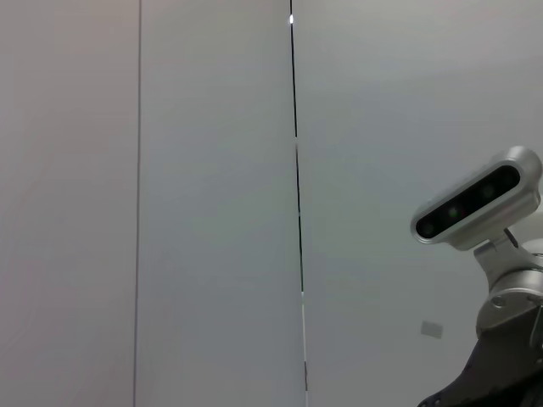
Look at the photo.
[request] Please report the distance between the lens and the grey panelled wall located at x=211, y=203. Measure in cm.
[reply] Estimated at 62.8 centimeters.
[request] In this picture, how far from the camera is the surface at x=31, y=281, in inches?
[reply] Its depth is about 15.1 inches.
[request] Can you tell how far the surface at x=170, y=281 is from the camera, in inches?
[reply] Roughly 21.3 inches from the viewpoint.
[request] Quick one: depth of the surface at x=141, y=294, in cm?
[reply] 49.7 centimeters or so.
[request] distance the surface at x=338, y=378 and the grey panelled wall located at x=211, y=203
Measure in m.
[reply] My estimate is 0.396 meters.
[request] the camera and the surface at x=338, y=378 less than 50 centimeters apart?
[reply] no
